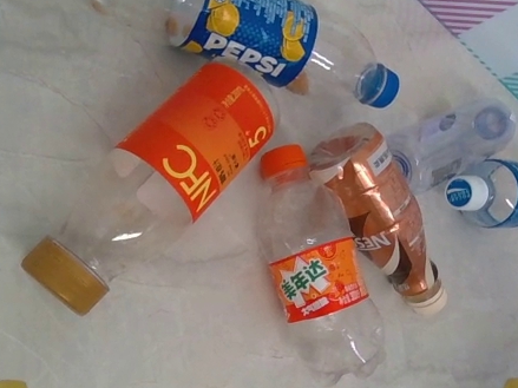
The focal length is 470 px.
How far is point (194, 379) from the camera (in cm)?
28.3
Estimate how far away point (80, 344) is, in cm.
25.0
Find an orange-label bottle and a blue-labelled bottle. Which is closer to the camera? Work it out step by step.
Orange-label bottle: pixel (203, 136), depth ≈ 23.7 cm
Blue-labelled bottle: pixel (499, 192), depth ≈ 40.7 cm
Compare the depths: 23.7 < 40.7
Closer to the camera: orange-label bottle
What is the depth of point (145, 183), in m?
0.225
